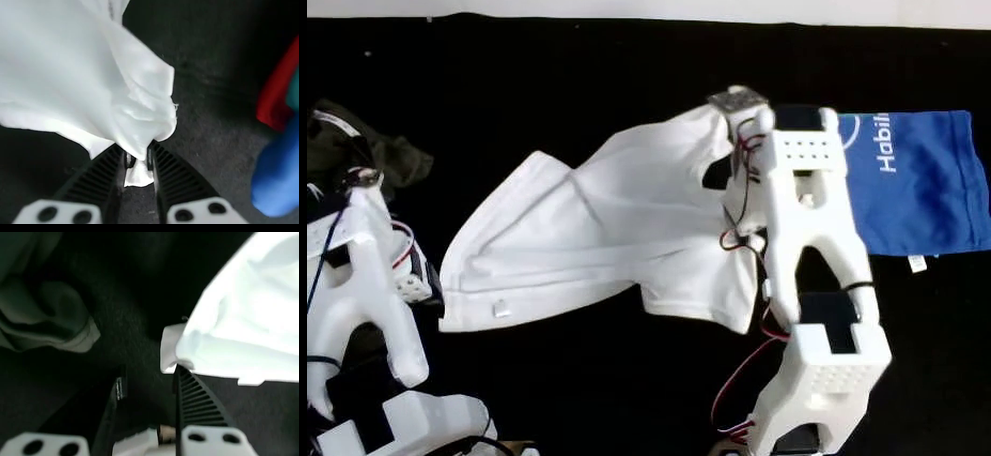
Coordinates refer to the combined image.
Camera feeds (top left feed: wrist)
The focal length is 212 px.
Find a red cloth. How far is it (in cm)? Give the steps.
Position in the image: (275, 93)
Edges: (270, 126), (287, 48)
Size in the image = √((287 − 270)² + (126 − 48)²) = 80 px
Real size ≈ 5.4 cm
Distance = focal length × real size ÷ size in the image = 212 × 5.4 ÷ 80 = 14.3 cm
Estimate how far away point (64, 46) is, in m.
0.14
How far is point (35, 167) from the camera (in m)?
0.22
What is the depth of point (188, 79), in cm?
16.3
